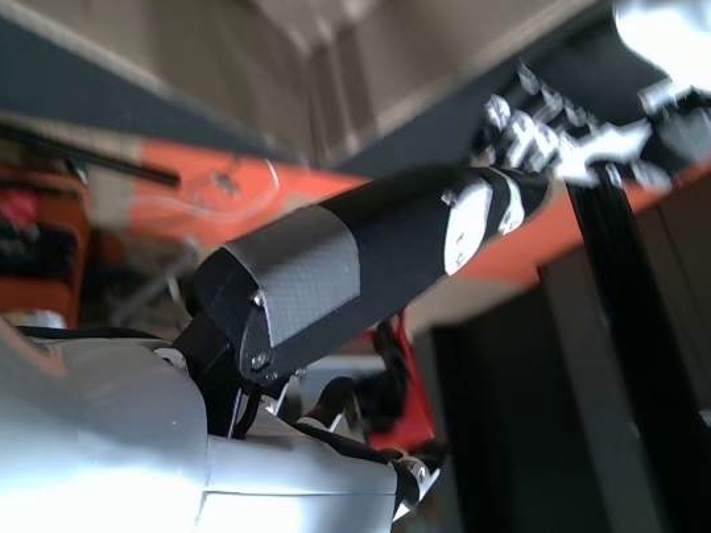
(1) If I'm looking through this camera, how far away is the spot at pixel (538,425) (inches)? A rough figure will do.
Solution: 105
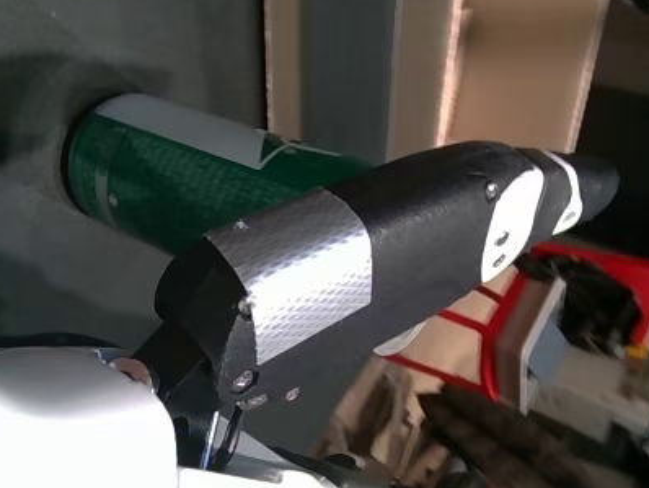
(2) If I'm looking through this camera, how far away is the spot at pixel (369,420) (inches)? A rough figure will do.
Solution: 98
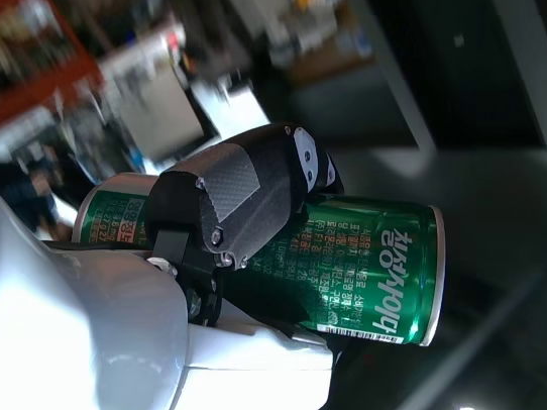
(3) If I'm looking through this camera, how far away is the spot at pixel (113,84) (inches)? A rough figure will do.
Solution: 70
